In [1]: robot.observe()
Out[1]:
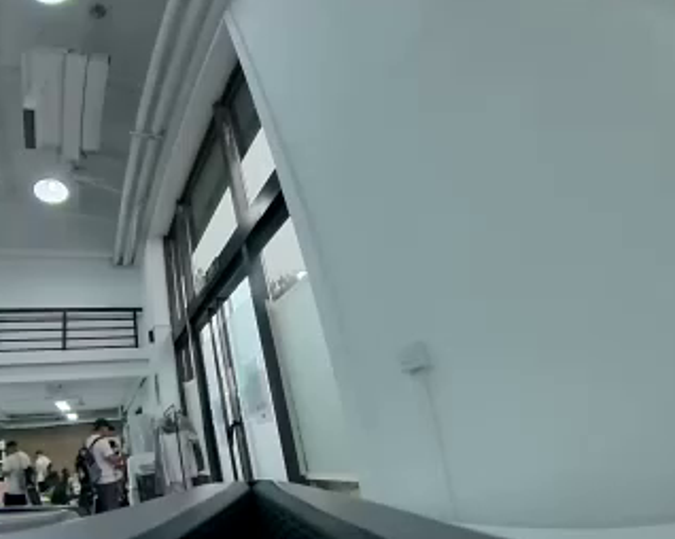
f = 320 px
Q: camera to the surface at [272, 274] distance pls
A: around 2.47 metres
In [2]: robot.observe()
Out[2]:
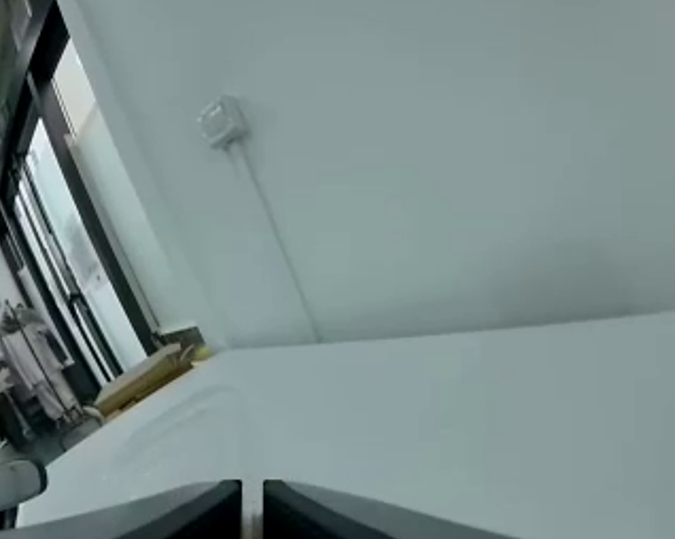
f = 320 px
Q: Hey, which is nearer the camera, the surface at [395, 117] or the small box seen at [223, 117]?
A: the surface at [395, 117]
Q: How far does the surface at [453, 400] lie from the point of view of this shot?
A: around 0.36 metres
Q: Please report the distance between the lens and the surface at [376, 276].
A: around 0.61 metres
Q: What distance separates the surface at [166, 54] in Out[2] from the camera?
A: around 0.64 metres
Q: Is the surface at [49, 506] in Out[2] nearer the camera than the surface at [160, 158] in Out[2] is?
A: yes
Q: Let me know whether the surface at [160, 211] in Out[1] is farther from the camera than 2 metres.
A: yes
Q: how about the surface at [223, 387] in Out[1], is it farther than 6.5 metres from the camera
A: no
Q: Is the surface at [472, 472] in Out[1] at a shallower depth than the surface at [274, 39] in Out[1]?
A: yes
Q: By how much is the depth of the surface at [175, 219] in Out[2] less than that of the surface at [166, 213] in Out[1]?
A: 3.94 metres
